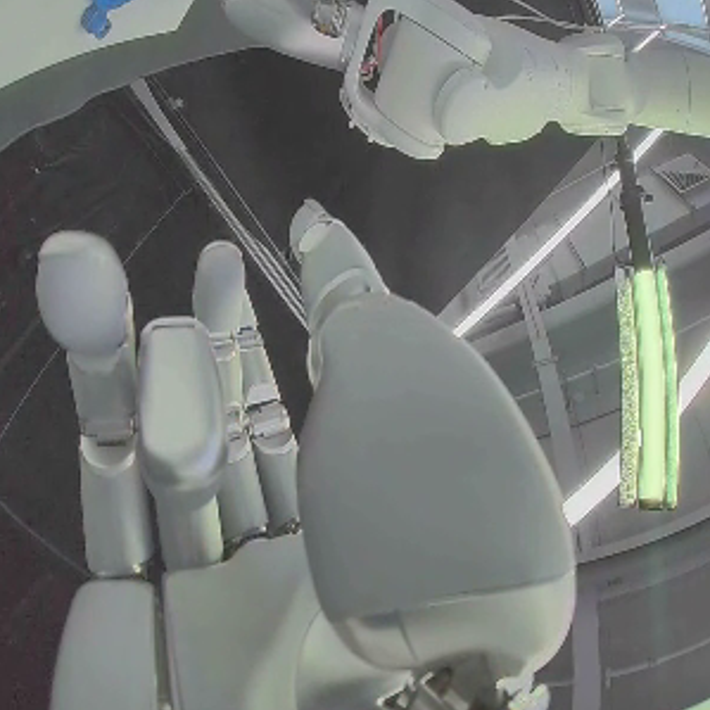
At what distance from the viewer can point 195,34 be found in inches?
12.88

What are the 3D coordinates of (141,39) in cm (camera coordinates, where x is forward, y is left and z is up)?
(23.4, 23.3, 28.3)

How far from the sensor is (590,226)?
271.9cm

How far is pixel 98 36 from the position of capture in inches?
6.04

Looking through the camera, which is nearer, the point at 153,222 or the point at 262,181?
the point at 153,222

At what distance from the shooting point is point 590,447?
90.38 inches

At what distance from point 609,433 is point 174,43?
3.220m

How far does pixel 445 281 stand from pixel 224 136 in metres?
1.108

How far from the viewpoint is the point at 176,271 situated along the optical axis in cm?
78.8

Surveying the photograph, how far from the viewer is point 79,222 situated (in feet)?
1.849

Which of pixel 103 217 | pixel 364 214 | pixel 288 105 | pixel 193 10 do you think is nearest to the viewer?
pixel 193 10

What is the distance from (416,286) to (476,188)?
45.5 centimetres

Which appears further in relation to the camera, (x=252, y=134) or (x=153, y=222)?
(x=252, y=134)

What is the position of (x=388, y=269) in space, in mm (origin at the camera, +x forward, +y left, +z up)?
(1417, -152, 308)

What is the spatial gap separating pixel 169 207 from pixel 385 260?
0.907 m

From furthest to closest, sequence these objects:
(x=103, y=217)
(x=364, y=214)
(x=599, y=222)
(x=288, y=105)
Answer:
1. (x=599, y=222)
2. (x=364, y=214)
3. (x=288, y=105)
4. (x=103, y=217)

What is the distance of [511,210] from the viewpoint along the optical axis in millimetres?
1360

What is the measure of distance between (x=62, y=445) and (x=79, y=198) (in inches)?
18.98

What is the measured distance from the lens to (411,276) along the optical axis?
1.465 m

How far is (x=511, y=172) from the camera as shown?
4.167 ft

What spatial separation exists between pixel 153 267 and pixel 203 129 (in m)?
0.546

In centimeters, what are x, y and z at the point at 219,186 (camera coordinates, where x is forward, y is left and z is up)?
(109.5, 51.8, 52.4)
